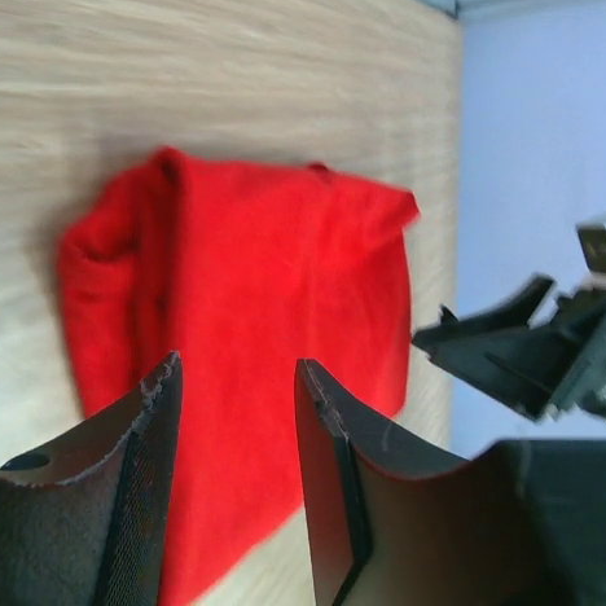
From the fingertips, the distance to the red cloth at pixel (253, 268) comes to 9.3 centimetres.
